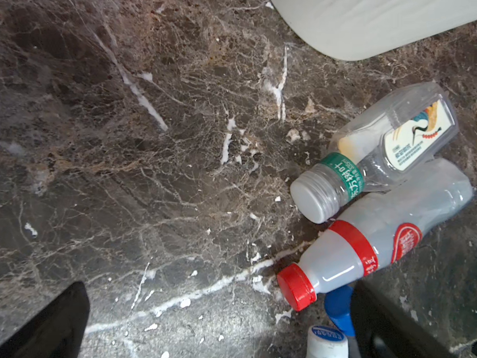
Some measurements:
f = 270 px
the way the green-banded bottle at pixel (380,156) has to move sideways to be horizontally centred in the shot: left.
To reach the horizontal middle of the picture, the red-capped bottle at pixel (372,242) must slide left.
